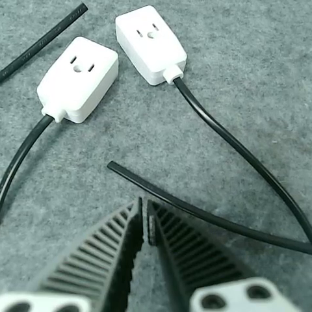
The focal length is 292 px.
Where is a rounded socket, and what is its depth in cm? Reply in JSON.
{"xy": [78, 78], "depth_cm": 16.6}
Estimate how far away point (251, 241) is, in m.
0.16
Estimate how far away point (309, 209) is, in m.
0.17
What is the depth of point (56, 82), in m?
0.16
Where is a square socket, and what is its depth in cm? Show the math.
Position in the image: (150, 42)
Opposite edges: (129, 12), (173, 79)
Apparent size = √((173 - 129)² + (79 - 12)²) = 80 px
Real size ≈ 5.3 cm
Depth = focal length · real size / apparent size = 292 · 5.3 / 80 = 19.3 cm
